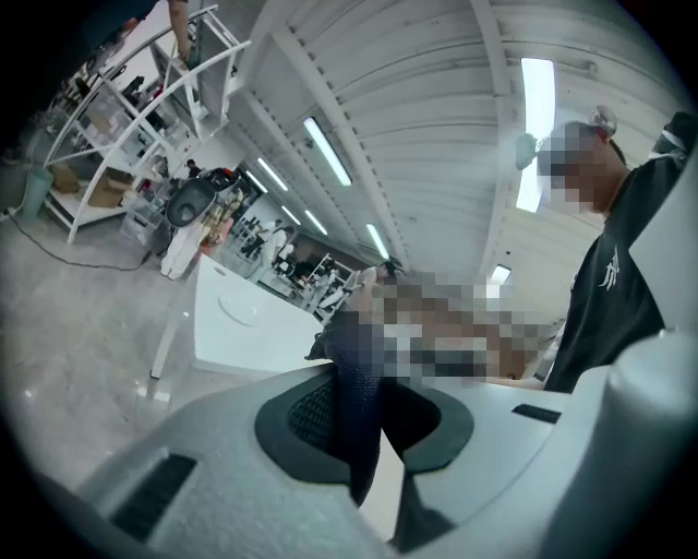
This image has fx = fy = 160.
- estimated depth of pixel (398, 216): 3.3 m
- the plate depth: 0.5 m
